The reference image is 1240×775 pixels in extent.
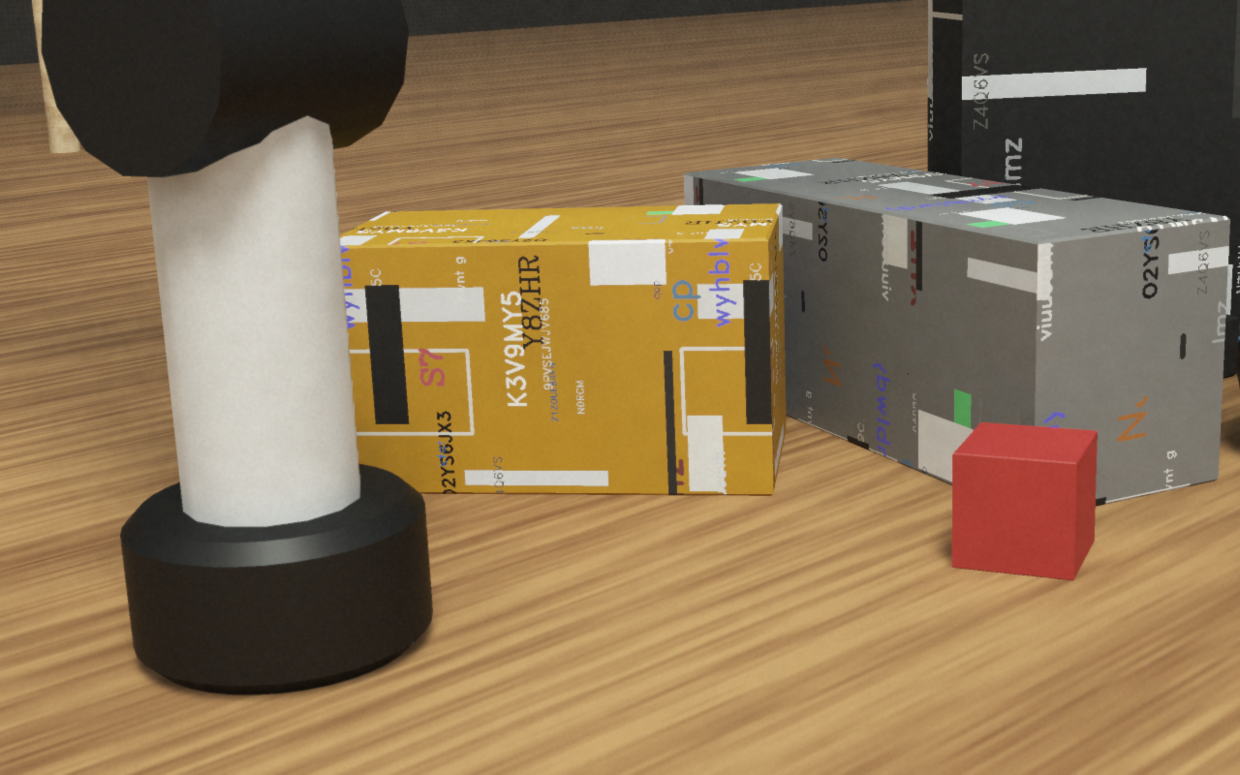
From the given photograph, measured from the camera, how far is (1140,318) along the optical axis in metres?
0.459

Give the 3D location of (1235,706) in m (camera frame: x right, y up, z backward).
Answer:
(0.125, -0.065, -0.342)

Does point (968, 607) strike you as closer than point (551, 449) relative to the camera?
Yes

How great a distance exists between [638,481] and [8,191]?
97.2cm

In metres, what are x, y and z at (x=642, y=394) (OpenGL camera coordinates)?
(0.007, -0.002, -0.486)

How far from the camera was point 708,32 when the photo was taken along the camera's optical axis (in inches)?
147.08

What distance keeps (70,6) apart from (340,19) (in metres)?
0.055

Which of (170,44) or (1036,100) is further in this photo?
(1036,100)

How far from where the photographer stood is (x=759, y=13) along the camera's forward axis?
4.948 meters

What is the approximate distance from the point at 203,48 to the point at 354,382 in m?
0.181

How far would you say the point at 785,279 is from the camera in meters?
0.560

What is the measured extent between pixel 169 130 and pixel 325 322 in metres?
0.054

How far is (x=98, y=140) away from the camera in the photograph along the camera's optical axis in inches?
13.81

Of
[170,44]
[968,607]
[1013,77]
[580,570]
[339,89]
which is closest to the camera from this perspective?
[170,44]

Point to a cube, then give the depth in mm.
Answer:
(1024, 500), 413 mm

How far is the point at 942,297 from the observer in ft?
1.577

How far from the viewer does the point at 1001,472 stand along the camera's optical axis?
41.4 cm

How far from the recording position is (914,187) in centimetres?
55.0
